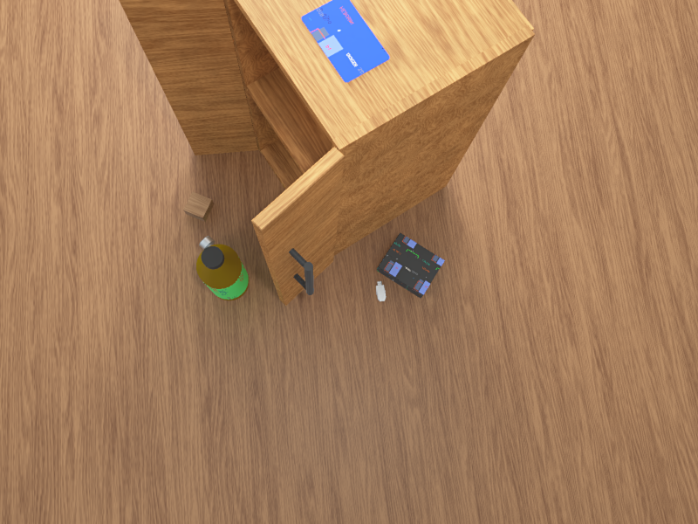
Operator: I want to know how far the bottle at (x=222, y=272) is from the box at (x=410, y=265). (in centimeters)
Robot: about 31.3 cm
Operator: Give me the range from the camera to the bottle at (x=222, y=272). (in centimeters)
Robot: about 88.6 cm
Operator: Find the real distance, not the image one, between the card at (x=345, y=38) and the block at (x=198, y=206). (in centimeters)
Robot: about 49.2 cm
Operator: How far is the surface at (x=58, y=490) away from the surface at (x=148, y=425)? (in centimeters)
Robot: about 15.9 cm
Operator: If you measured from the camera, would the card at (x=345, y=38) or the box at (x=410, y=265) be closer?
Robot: the card
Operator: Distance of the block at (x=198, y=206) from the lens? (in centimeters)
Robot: about 103.6 cm
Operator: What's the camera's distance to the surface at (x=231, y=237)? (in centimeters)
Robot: about 105.1 cm
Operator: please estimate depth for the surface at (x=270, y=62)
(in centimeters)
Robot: about 84.0 cm
